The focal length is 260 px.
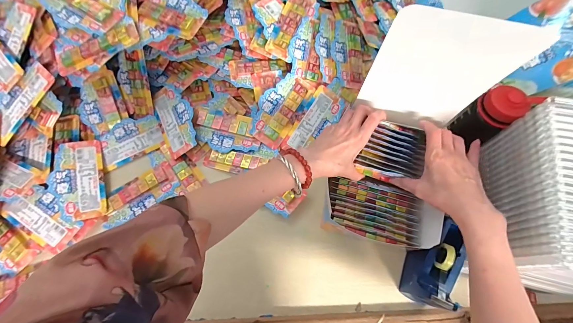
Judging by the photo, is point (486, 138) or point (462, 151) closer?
point (462, 151)

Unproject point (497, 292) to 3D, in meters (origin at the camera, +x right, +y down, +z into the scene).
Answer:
(0.221, 0.137, 0.270)

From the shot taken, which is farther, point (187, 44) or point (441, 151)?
point (187, 44)

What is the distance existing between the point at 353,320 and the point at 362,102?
1.135ft

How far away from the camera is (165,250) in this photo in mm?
226

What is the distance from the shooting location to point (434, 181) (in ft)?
1.138

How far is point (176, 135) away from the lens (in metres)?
0.498

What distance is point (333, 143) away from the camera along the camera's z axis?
14.86 inches

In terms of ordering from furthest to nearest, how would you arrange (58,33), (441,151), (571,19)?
(58,33) → (571,19) → (441,151)

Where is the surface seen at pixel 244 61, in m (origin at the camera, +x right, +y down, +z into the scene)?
(-0.085, -0.201, 0.525)

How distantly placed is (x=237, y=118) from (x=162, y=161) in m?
0.168

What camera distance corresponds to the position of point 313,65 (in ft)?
1.667

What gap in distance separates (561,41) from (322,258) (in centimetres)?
50.8

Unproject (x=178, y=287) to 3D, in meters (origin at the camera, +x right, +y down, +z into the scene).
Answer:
(-0.099, 0.116, 0.238)

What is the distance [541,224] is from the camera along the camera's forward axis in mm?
283

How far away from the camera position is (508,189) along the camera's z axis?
0.345 meters

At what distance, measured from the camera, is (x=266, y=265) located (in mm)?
453

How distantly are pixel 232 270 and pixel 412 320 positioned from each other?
1.001 feet

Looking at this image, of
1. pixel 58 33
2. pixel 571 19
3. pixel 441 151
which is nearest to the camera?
pixel 441 151

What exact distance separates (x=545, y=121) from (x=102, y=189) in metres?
0.671

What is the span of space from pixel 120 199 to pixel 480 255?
1.799 feet

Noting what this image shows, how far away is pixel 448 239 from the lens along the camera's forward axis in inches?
15.12

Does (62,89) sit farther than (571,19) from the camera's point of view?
Yes
